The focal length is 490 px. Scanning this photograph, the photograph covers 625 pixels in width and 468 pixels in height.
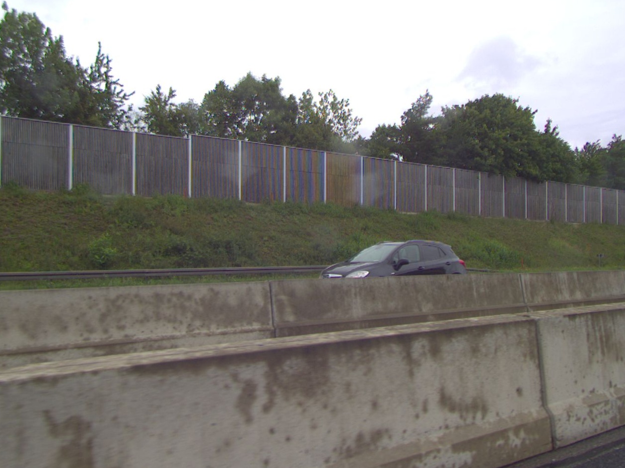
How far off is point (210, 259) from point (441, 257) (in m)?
17.5

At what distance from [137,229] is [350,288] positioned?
2272 centimetres

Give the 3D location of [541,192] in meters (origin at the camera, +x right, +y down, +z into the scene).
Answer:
(26.66, -4.69, 59.66)

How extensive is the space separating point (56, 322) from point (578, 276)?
11.2 meters

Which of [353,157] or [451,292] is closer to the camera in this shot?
[451,292]

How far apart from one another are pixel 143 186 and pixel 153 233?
19.1ft

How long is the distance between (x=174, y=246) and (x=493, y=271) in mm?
20985

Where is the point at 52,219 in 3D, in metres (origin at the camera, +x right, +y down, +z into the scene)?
(-14.41, -0.78, 26.05)

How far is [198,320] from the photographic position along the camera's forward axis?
6.42 m

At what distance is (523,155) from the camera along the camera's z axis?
191 ft

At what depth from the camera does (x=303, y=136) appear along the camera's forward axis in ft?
135

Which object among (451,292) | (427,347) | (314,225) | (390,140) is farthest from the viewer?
(390,140)

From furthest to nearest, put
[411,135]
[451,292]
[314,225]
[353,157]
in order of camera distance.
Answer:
[411,135]
[353,157]
[314,225]
[451,292]

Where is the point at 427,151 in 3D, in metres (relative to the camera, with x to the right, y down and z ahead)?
(11.33, -7.88, 49.71)

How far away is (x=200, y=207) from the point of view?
32.5 metres

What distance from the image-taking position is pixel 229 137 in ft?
120

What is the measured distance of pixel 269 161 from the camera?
127 feet

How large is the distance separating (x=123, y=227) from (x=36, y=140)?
8072mm

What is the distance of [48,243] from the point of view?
2410 cm

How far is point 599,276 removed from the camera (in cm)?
1240

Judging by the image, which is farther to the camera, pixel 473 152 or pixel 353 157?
pixel 473 152

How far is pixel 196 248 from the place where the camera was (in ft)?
88.7

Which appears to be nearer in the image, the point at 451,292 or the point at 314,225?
the point at 451,292
